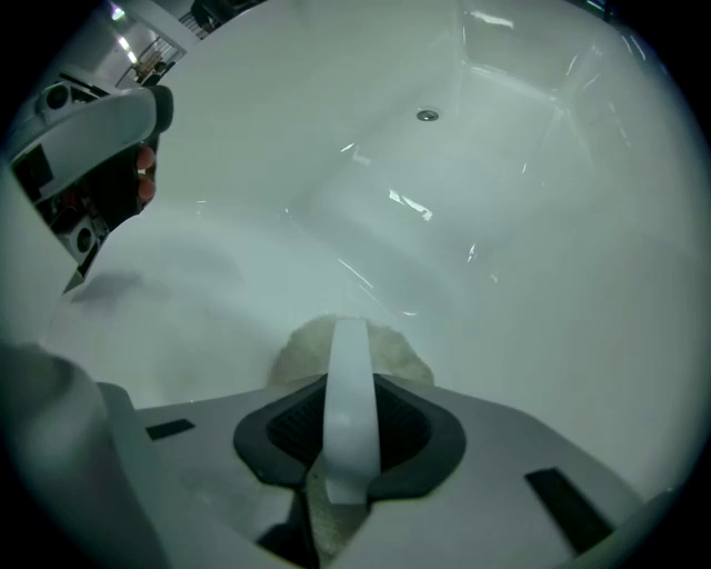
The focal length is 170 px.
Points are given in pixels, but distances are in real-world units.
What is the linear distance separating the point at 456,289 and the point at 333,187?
381 millimetres

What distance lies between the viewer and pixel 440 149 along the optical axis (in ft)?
1.068

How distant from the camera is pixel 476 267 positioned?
26.6 cm

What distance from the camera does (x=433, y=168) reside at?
1.071ft

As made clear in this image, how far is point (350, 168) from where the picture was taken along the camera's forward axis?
0.397 meters

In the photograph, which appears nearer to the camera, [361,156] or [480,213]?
[480,213]

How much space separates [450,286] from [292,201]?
0.421 metres

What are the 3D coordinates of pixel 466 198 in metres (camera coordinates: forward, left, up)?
(0.289, -0.231, 0.194)

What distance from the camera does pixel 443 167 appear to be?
0.317 meters

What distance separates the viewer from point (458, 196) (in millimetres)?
296

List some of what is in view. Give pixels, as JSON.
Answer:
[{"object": "fuzzy cloth", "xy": [404, 356]}]

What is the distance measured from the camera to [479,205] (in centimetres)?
27.6

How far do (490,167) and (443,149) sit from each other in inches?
4.91

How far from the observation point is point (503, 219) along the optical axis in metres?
0.250

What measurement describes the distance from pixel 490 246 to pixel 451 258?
0.080 meters

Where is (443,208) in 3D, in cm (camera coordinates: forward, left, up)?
(30.6, -18.3, 17.1)
